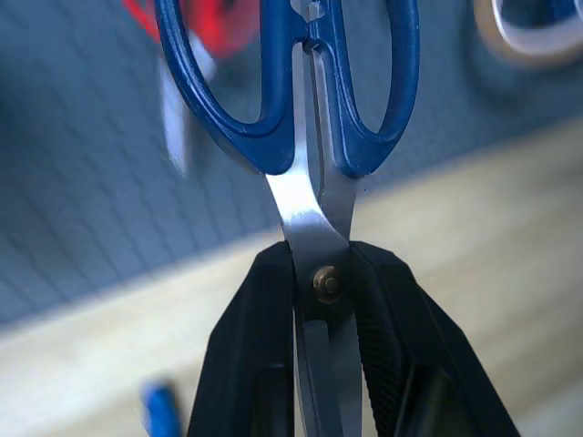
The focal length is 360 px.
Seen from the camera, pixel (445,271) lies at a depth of 29.1cm.
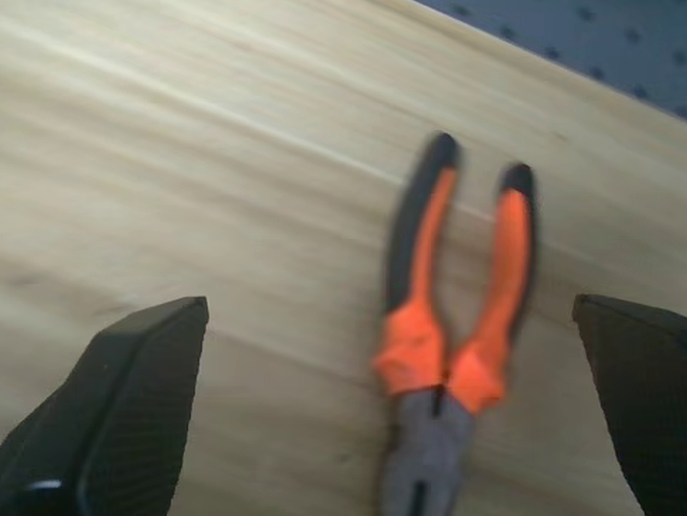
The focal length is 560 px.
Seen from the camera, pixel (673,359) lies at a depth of 7.5cm.
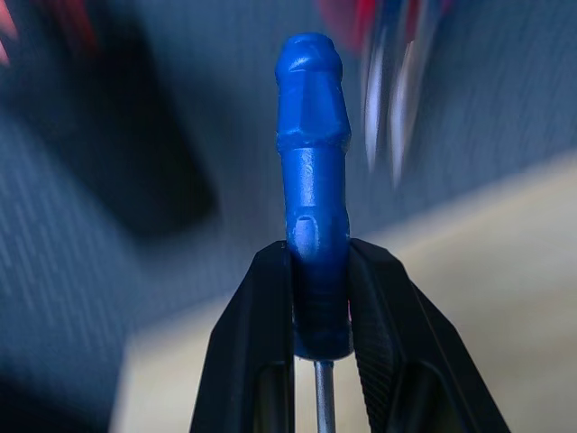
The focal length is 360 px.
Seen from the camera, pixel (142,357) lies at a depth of 32.6cm.
